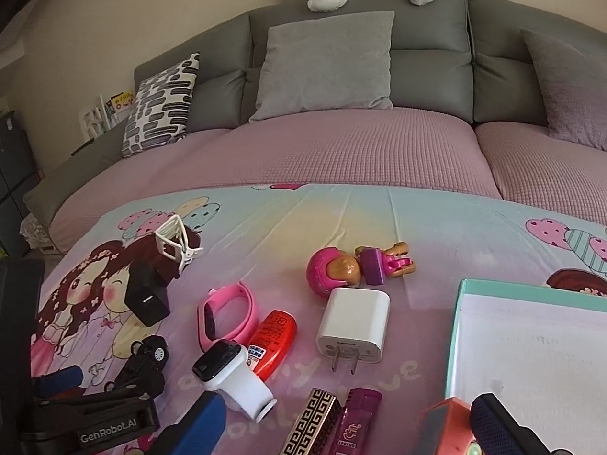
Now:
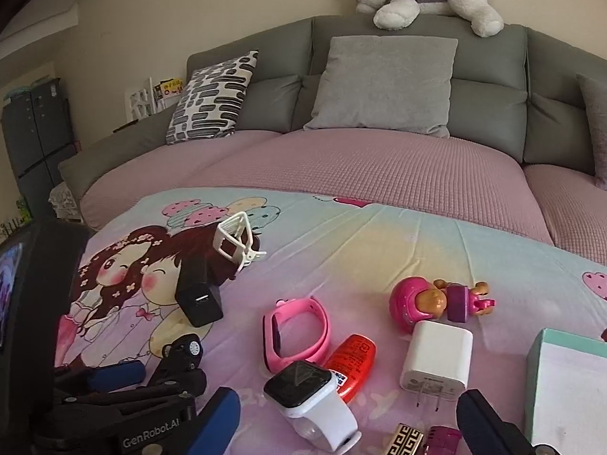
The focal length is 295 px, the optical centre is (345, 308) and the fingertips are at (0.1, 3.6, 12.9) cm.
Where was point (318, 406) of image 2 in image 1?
[229, 378]
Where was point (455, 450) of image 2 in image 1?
[376, 412]
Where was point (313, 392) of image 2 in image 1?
[224, 366]
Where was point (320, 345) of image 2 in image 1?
[245, 324]
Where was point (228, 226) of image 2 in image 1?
[166, 231]
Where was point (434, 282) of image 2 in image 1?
[356, 249]
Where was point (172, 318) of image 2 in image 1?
[130, 323]
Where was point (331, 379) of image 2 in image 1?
[239, 352]
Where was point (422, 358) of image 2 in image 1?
[332, 323]
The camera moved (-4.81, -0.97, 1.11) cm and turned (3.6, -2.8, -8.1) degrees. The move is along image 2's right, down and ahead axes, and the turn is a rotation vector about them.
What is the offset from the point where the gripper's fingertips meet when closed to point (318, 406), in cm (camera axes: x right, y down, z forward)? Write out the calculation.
Match in image 1: (229, 378)
Lens distortion: too large to triangulate
Depth by eye ≈ 13.9 cm
Right of the camera ≈ -1.3 cm
Down from the camera ≈ 4.8 cm
From the fingertips = (right, down, depth) − fingertips = (-1.3, 4.8, 13.9) − (0.1, 3.6, 12.9) = (-1.4, 1.2, 1.0) cm
Is that point where the fingertips would close? maybe
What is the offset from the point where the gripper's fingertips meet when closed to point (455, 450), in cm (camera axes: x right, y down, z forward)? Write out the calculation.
Match in image 1: (376, 412)
Lens distortion: too large to triangulate
Depth by eye ≈ 14.7 cm
Right of the camera ≈ 6.3 cm
Down from the camera ≈ 8.2 cm
From the fingertips = (right, down, depth) − fingertips = (6.3, 8.2, 14.7) − (0.1, 3.6, 12.9) = (6.2, 4.6, 1.8) cm
Is that point where the fingertips would close? no
